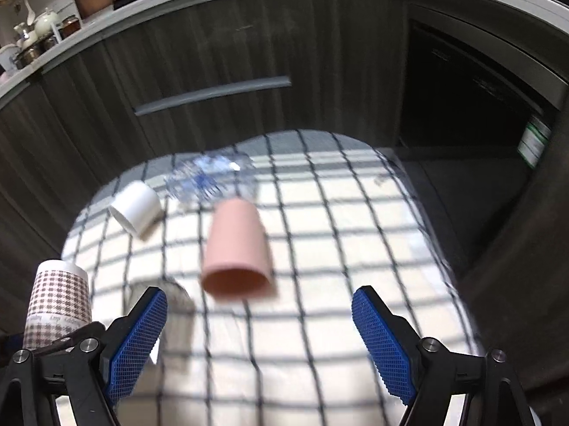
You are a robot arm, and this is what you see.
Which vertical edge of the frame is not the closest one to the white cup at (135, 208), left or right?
right
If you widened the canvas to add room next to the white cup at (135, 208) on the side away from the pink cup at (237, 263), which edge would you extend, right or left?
left
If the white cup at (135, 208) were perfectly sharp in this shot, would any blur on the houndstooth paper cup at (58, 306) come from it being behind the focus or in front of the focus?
in front of the focus
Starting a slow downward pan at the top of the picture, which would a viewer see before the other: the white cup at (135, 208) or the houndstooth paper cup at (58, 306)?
the white cup
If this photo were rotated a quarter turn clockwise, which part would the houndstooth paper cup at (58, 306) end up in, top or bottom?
top
